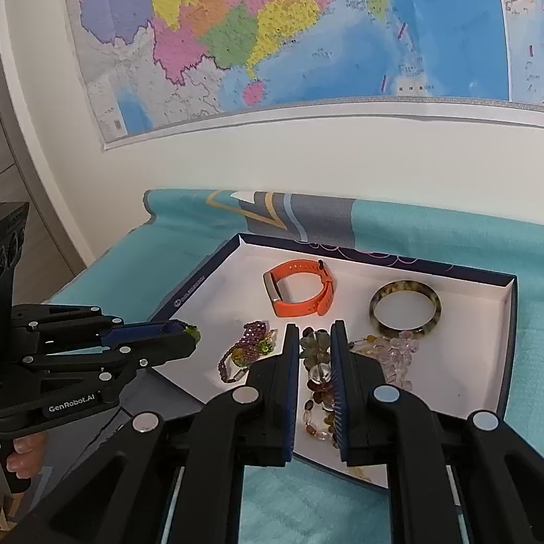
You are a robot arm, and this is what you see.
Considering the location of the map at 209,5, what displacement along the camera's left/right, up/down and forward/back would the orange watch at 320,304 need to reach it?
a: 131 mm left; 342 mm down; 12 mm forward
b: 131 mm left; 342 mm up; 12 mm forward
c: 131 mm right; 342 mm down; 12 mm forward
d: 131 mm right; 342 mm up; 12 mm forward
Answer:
b: 131 mm left; 342 mm up; 12 mm forward
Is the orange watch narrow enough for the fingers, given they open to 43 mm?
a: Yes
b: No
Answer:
b: No
